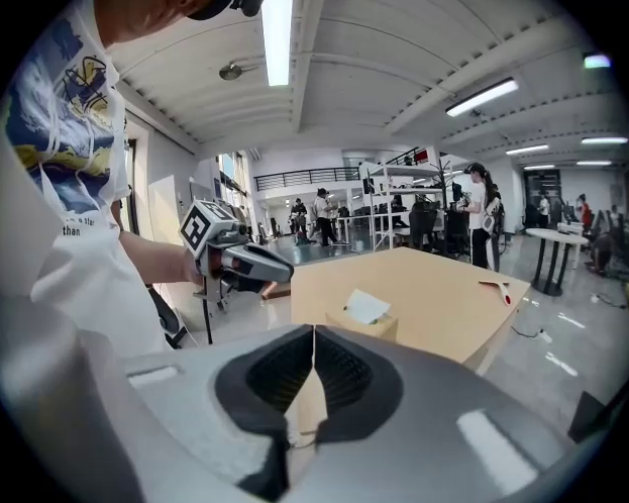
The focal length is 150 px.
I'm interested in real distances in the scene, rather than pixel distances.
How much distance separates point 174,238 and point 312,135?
2.71 meters

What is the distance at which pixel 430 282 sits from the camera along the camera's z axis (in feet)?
2.01

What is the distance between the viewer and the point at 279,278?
22.2 cm

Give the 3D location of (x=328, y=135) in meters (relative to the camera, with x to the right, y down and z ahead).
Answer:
(0.263, -2.162, 2.427)

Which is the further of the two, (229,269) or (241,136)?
(241,136)

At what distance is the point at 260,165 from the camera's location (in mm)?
4577

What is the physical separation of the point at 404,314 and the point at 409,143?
396.5 centimetres

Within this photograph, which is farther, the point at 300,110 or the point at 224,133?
the point at 224,133

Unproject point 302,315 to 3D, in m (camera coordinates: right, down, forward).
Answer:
(-0.047, 0.249, 0.564)

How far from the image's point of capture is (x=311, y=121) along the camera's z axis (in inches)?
87.86

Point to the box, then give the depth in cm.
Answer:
(362, 322), 34.6 cm

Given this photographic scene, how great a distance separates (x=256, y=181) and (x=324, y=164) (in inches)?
93.82

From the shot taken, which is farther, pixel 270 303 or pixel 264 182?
pixel 264 182

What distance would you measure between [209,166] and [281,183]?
2432mm

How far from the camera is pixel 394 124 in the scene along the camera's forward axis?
7.309ft

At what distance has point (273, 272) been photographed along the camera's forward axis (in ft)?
0.71

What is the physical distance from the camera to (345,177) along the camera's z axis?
4996 millimetres

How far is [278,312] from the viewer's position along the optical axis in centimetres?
189.0
